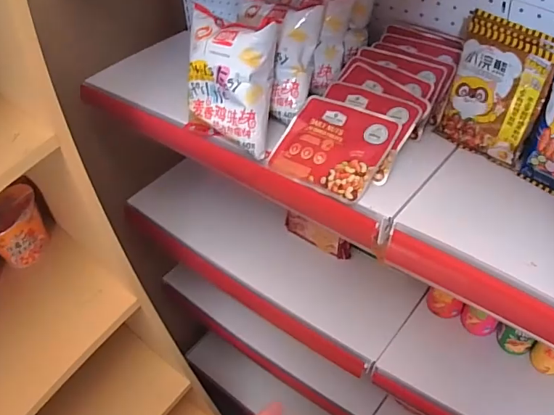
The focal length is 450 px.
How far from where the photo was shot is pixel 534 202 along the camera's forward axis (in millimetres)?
459

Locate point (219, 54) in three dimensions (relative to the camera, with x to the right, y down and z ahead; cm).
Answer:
(-7.0, -17.4, 48.4)

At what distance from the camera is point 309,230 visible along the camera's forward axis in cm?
83.7

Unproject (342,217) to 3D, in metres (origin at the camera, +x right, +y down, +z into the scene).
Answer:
(0.071, 0.010, 0.478)

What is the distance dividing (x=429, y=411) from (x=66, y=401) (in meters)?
0.712

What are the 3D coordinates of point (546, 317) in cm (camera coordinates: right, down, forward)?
(25.1, 10.1, 35.4)

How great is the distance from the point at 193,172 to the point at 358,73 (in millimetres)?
511

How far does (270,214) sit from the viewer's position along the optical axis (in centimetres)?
90.2

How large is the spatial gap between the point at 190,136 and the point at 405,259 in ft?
1.139

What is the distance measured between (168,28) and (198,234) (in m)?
0.476

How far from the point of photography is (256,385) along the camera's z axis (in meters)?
1.277

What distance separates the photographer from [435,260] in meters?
0.422

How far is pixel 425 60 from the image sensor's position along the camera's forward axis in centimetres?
57.0

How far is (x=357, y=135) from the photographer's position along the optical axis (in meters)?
0.510

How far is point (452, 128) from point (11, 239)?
72.5 centimetres

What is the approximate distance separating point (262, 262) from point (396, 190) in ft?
1.403

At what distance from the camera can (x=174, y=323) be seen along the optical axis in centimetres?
135.8

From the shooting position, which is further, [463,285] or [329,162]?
[329,162]

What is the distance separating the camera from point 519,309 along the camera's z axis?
373mm
